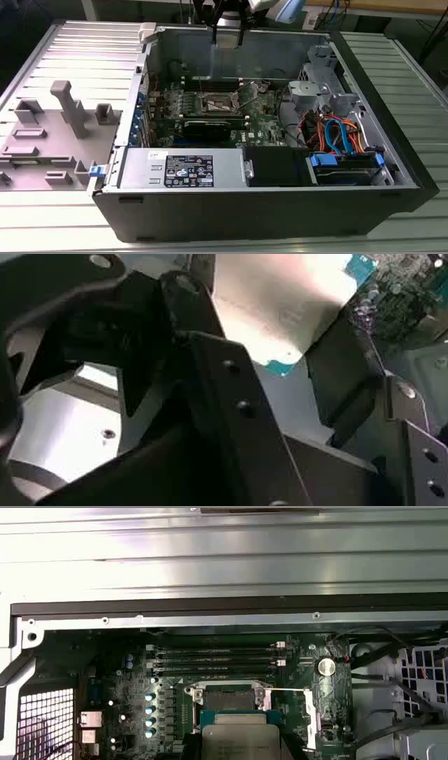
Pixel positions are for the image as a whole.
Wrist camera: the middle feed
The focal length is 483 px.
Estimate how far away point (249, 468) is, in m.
0.07
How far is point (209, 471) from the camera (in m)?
0.07
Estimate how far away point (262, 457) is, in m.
0.07
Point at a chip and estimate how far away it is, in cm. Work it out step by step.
Pixel: (282, 291)
Endpoints: (216, 255), (333, 320)
Size in pixels = √((333 − 216)² + (320 − 255)²) = 134 px
Actual size ≈ 4.1 cm
Distance from the camera = focal length × actual size / size in pixels = 483 × 4.1 / 134 = 14.8 cm
